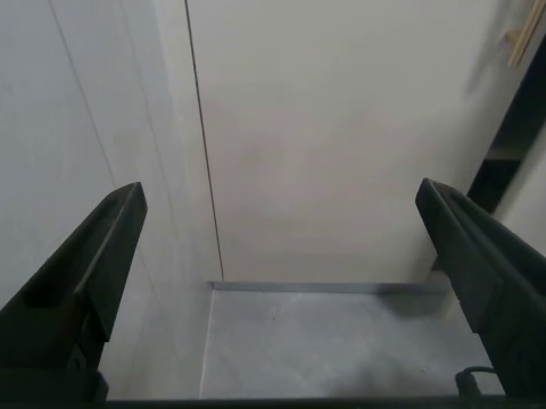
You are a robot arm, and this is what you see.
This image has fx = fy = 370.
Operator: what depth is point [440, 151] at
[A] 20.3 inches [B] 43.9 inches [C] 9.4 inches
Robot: [A]
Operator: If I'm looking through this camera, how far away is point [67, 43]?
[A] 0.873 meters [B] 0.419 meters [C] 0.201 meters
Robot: [C]
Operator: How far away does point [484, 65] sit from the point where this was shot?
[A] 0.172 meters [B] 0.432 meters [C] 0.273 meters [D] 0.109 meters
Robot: [B]
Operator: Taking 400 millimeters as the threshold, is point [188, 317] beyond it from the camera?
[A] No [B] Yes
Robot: [B]
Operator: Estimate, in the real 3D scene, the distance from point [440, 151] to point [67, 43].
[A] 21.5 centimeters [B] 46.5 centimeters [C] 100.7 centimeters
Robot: [B]
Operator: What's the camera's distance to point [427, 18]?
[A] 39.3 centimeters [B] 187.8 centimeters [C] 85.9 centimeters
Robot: [A]
